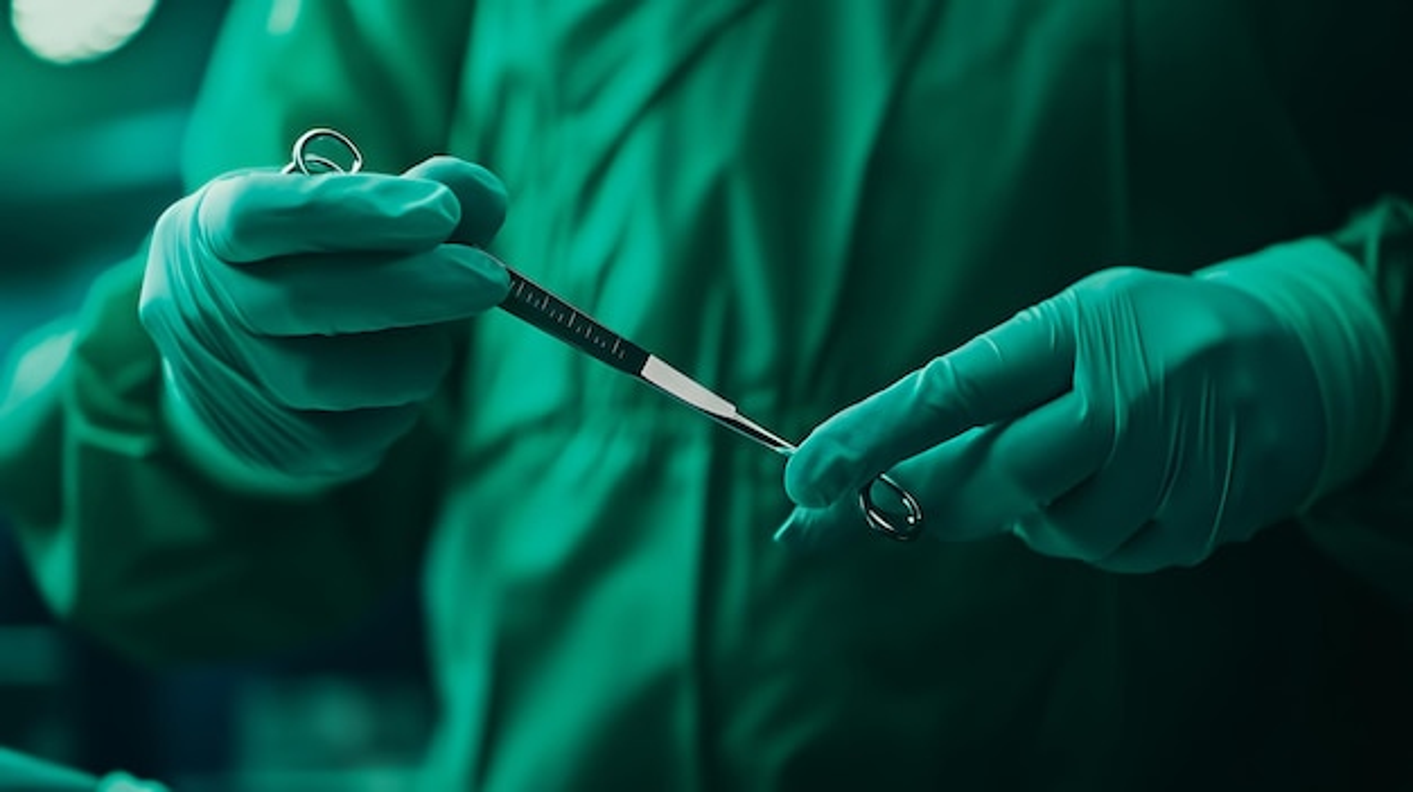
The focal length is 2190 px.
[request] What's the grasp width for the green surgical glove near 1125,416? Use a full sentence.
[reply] From the image, the width of the green surgical glove near 1125,416 is estimated at 3.7in.
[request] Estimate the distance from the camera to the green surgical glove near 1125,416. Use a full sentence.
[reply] Measured from the camera, the green surgical glove near 1125,416 is 26.8in away.
